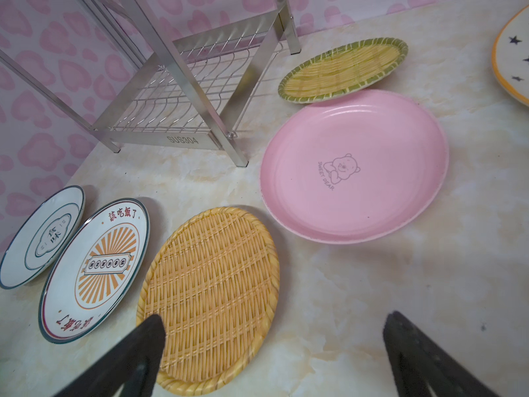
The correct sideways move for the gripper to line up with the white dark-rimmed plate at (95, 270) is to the left.
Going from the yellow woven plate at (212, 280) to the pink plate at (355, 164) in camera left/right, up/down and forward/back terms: 17.0 cm to the right, 12.7 cm up and 0.8 cm forward.
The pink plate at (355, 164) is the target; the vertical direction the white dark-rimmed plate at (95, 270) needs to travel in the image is up.
